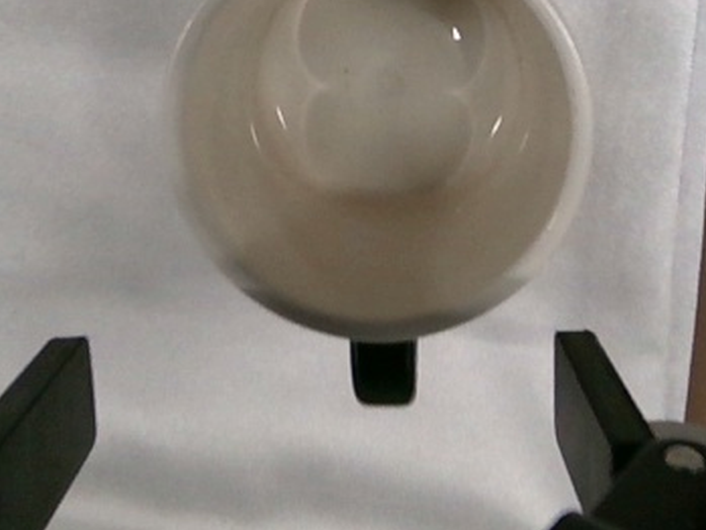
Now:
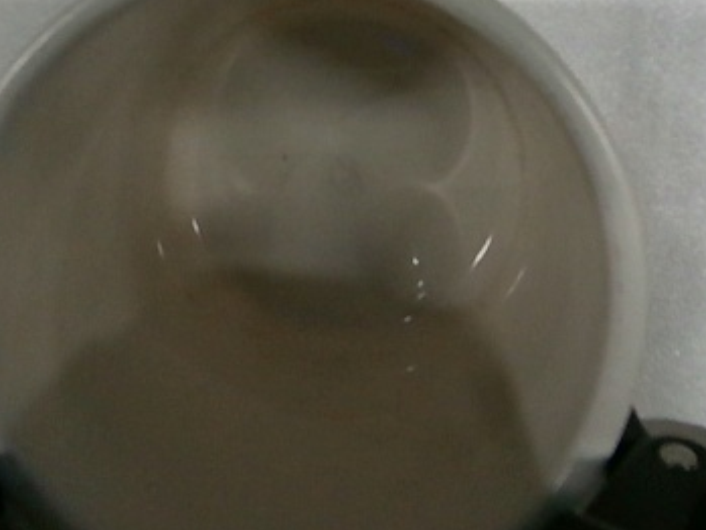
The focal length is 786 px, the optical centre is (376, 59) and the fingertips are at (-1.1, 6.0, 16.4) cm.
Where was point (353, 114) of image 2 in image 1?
[397, 37]
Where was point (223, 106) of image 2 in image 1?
[301, 32]
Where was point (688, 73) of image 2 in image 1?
out of view
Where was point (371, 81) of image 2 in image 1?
[412, 13]
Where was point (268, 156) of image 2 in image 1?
[334, 70]
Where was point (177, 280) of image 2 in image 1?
[273, 160]
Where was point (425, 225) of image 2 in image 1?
[447, 119]
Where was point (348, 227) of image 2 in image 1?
[392, 122]
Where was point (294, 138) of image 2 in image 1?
[353, 56]
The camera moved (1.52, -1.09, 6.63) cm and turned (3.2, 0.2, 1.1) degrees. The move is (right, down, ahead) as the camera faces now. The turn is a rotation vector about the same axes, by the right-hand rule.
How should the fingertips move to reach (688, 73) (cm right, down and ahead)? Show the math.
Match in image 1: out of view, so can't triangulate
Depth by eye ≈ 17.3 cm
Right of the camera = (x - centre x) × depth / focal length = (688 - 376) × 17.3 / 786 = 6.9 cm
Down from the camera = (y - centre y) × depth / focal length = (73 - 59) × 17.3 / 786 = 0.3 cm
Offset = (right, down, depth) - fingertips = (6.9, 0.3, 17.3) - (-1.1, 6.0, 16.4) = (8.0, -5.7, 0.9) cm
Would the fingertips close on that exact spot? no
